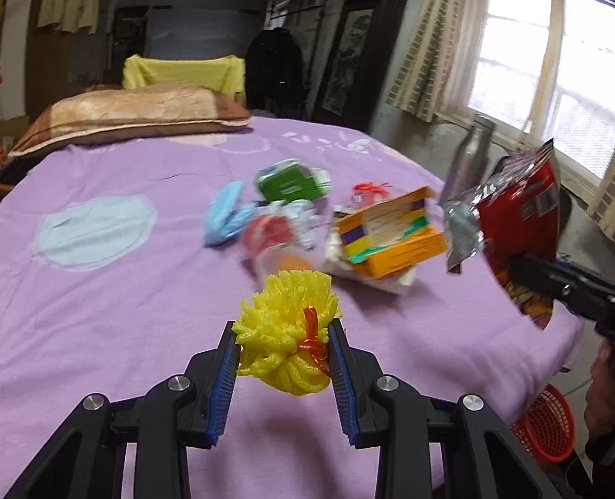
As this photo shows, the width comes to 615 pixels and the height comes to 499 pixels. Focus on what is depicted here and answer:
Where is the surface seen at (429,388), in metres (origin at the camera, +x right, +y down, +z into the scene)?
(0.096, 0.106, 0.192)

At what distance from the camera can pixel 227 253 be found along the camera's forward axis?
28.4 cm

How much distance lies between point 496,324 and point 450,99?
1.60m

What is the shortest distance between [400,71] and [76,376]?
1.80m

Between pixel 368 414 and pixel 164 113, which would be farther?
pixel 164 113

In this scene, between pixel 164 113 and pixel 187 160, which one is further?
pixel 164 113

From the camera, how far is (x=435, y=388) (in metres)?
0.19

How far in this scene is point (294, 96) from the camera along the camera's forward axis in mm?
2410

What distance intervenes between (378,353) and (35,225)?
399 mm

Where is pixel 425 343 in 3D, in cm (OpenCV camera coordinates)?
(10.9, 8.4, 23.9)

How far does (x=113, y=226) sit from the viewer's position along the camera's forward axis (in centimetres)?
27.3

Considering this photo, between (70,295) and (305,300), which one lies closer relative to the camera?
(305,300)

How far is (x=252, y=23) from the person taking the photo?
3.84 meters

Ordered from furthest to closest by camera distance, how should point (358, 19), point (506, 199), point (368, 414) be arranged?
point (358, 19)
point (506, 199)
point (368, 414)

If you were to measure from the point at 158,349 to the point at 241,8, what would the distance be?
549.1cm

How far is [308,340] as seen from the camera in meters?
0.11

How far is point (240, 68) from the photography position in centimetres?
119.4

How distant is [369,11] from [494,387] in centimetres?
224.5

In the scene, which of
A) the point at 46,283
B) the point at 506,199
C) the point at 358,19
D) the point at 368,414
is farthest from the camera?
the point at 358,19

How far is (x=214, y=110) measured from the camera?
63.4 cm

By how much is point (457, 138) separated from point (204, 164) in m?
1.42

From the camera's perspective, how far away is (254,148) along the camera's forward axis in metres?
0.59

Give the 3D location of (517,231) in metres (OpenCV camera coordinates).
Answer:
(0.127, -0.011, 0.141)
